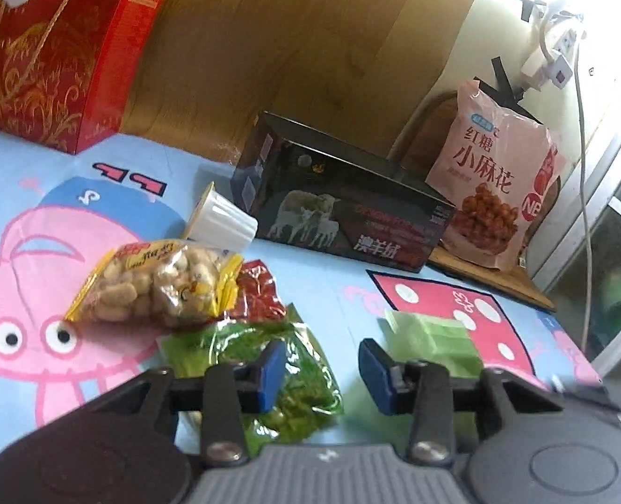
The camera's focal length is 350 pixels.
- whether the spot at <607, 219> is farther from the viewer than the spot at <307, 453>
- yes
- Can you tell how far the spot at <232, 439> is from the camera?
- around 0.062 m
- depth of the spot at <481, 252>
- around 0.459 m
- Need the closer of the spot at <93, 168> and the spot at <447, 252> to the camera.
- the spot at <93, 168>
- Please compute the straight-line distance between the spot at <93, 168> and the spot at <447, 252>.
- around 0.437 m
